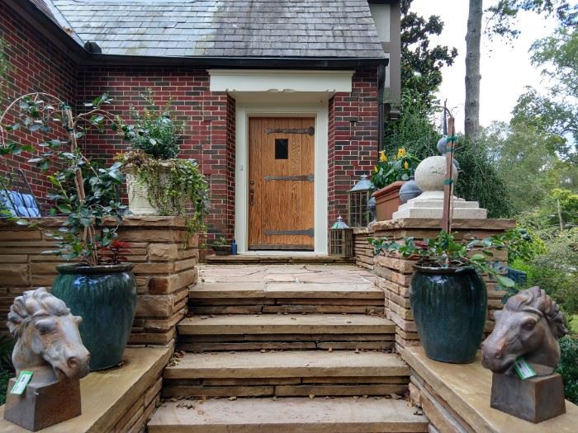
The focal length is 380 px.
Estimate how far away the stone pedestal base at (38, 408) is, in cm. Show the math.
Edge pixels: (4, 405), (81, 405)
Real span: about 25.9 cm
Apparent span = 81 - 4 = 77 px
Distance from the camera = focal length * real span / apparent span = 380 * 25.9 / 77 = 127.8 cm
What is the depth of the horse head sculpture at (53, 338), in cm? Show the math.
Edge pixels: (42, 287), (42, 366)
Real span: about 27.2 cm
Apparent span = 366 - 287 = 79 px
Distance from the camera = focal length * real span / apparent span = 380 * 27.2 / 79 = 130.8 cm
